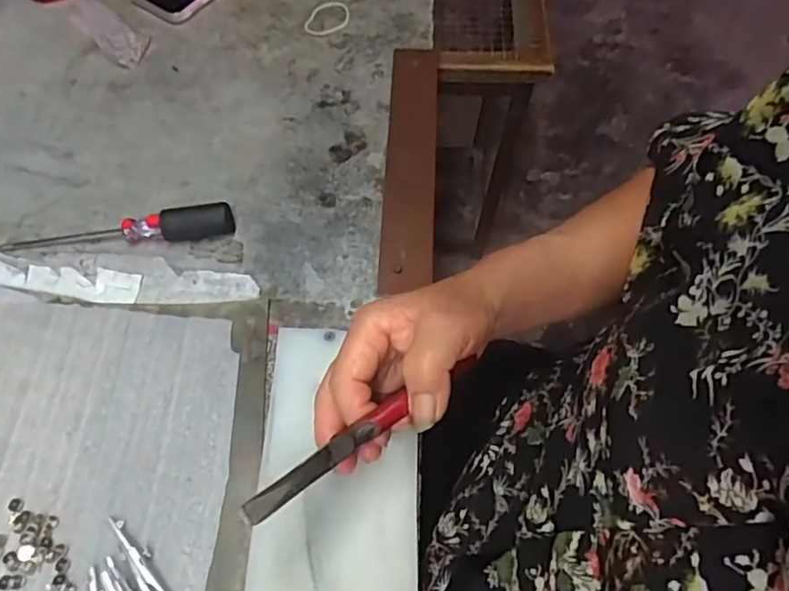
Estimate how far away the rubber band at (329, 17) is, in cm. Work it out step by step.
Edge pixels: (304, 21), (349, 21)
Physical size ≈ 4.2 cm
Size in pixels = 349 - 304 = 45 px
Focal length ≈ 590 px
Distance = focal length · physical size / size in pixels = 590 · 4.2 / 45 = 55.1 cm
